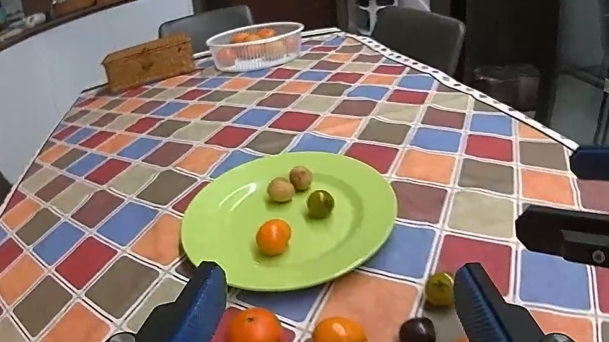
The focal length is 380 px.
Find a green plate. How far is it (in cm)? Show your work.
Location: (221, 221)
Edge pixels: (181, 243), (395, 200)
Apparent span = sqrt((395 - 181)^2 + (243 - 200)^2) = 218 px
True span ≈ 21.5 cm
Depth = focal length * true span / apparent span = 380 * 21.5 / 218 = 37.5 cm
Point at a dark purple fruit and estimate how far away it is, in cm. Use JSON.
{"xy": [418, 338], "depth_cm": 24.2}
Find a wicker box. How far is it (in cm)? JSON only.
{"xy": [142, 64], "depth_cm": 89.1}
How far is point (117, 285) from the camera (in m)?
0.32
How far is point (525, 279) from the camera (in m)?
0.29
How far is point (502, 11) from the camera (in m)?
2.12
